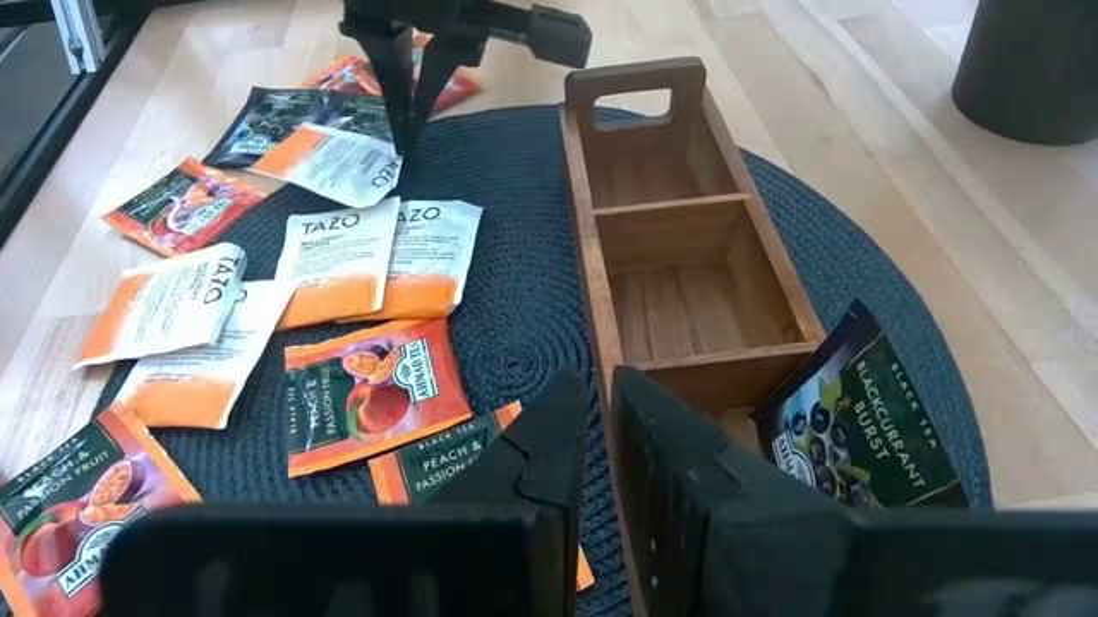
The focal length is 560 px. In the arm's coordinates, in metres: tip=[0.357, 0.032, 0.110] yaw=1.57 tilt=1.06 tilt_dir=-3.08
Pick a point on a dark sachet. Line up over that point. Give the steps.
Dark sachet: pixel (844, 412)
Going straight down, the gripper lands at: (613, 565)
Error right in the picture ≈ 0.070 m
Error up in the picture ≈ 0.025 m
Picture right, in the arm's axes = (cos(yaw), sin(yaw)) = (cos(1.57), sin(1.57)) = (0.001, 1.000)
Picture up, in the arm's axes = (-sin(yaw), cos(yaw)) = (-1.000, 0.001)
Move = error right × picture right + error up × picture up = 0.070 × (0.001, 1.000) + 0.025 × (-1.000, 0.001) = (-0.025, 0.070) m
Goal = tip + move = (0.357, 0.032) + (-0.025, 0.070) = (0.332, 0.102) m
Distance to move = √((-0.025)² + 0.070²) = 0.074 m
Already lined up (within 0.02 m)? 0.074 ≥ 0.02, so no
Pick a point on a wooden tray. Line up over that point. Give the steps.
Wooden tray: pixel (688, 223)
Going straight down, the gripper lands at: (613, 565)
Error right in the picture ≈ 0.042 m
Error up in the picture ≈ 0.130 m
Picture right, in the arm's axes = (cos(yaw), sin(yaw)) = (cos(1.57), sin(1.57)) = (0.001, 1.000)
Picture up, in the arm's axes = (-sin(yaw), cos(yaw)) = (-1.000, 0.001)
Move = error right × picture right + error up × picture up = 0.042 × (0.001, 1.000) + 0.130 × (-1.000, 0.001) = (-0.130, 0.042) m
Goal = tip + move = (0.357, 0.032) + (-0.130, 0.042) = (0.227, 0.074) m
Distance to move = √((-0.130)² + 0.042²) = 0.137 m
Already lined up (within 0.02 m)? 0.137 ≥ 0.02, so no
